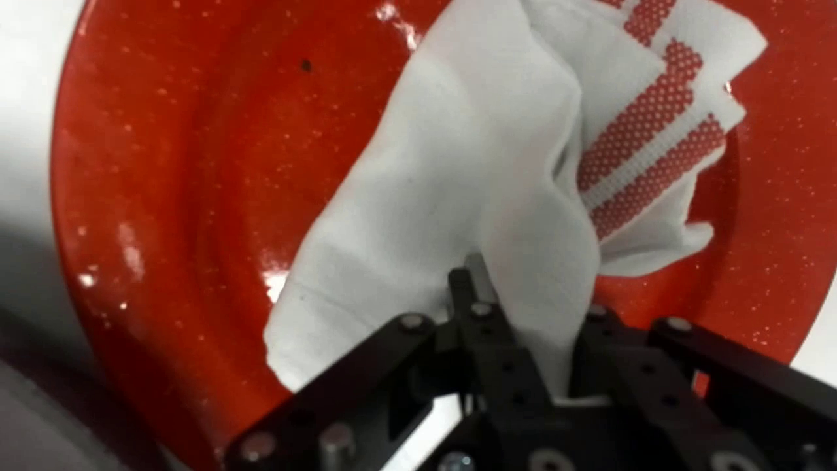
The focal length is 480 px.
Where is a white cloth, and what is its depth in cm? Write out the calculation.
Pixel: (451, 177)
Endpoints: (380, 122), (641, 275)
Size in the image = √((641 - 380)² + (275 - 122)²) = 303 px
True size ≈ 10.2 cm
Depth = focal length × true size / size in the image = 480 × 10.2 / 303 = 16.2 cm
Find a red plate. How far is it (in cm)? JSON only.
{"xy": [228, 169], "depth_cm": 15.7}
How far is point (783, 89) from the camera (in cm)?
16.9
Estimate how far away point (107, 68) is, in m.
0.13
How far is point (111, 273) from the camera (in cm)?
14.2
